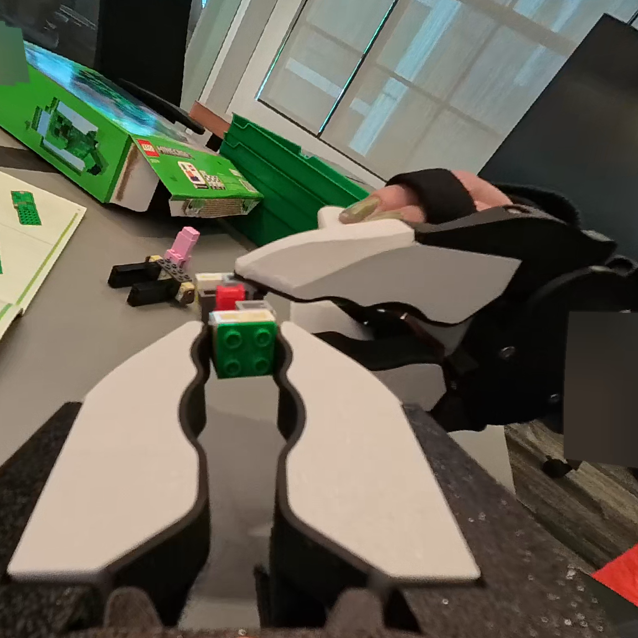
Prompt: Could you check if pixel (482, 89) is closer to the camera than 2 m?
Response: No

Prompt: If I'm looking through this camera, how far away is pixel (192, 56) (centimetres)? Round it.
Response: Approximately 403 cm.

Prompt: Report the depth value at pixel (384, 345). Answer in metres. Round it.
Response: Its depth is about 0.18 m.

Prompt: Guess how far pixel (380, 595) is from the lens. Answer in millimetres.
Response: 62 mm, roughly.

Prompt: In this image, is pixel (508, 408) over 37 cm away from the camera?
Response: No

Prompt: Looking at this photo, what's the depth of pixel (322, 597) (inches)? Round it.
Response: That's 3 in.

